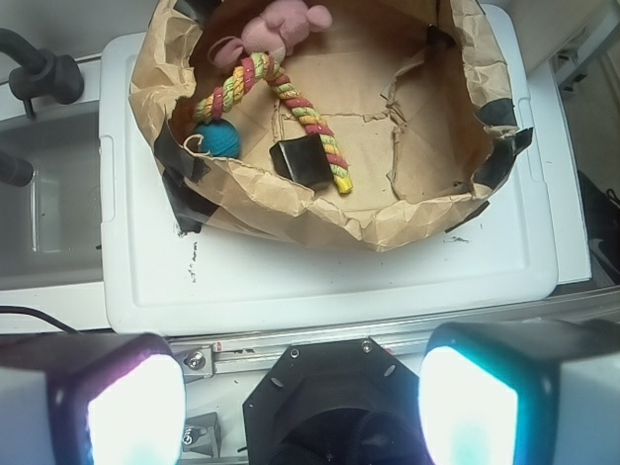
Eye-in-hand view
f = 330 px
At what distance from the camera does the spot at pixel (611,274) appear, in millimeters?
316 mm
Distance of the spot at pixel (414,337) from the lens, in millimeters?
297 mm
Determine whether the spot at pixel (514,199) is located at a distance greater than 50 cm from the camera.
no
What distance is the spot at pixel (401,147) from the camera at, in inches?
11.7 in
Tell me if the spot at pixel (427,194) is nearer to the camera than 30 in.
yes
